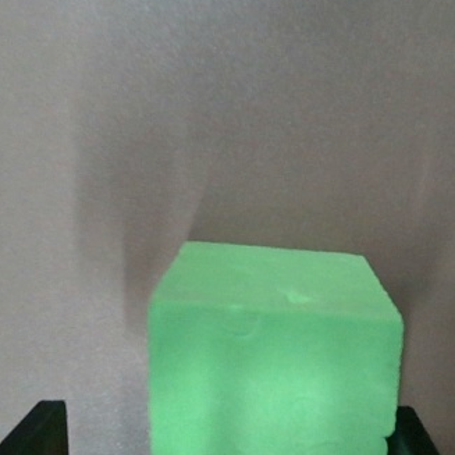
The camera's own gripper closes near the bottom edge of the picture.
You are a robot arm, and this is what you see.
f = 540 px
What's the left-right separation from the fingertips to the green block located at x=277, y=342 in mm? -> To line the gripper up with the green block located at x=277, y=342, it needs to move 14 millimeters to the right.
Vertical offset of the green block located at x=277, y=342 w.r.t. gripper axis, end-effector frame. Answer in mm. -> On the wrist cam picture, the green block located at x=277, y=342 is away from where the fingers aim, vertically, by 40 millimeters up.
